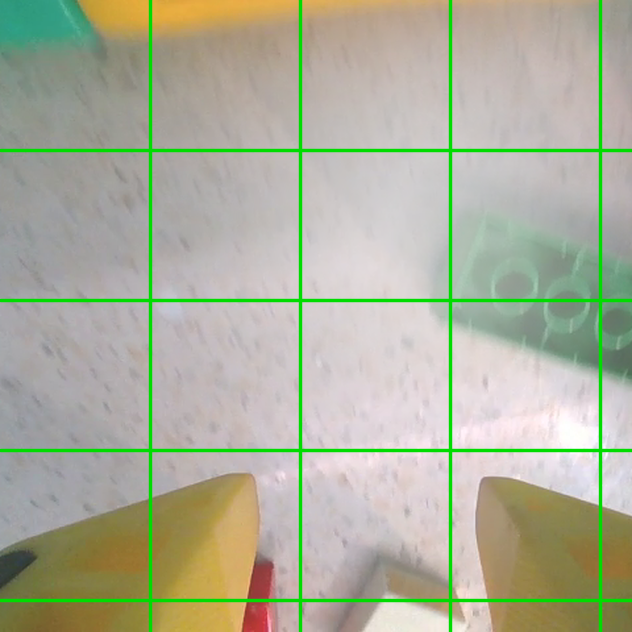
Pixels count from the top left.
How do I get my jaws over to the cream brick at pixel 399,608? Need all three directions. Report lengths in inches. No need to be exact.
0 in right / 4 in down / 2 in forward
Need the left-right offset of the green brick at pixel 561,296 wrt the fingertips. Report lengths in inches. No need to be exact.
2 in right
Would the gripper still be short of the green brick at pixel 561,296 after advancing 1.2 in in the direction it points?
yes
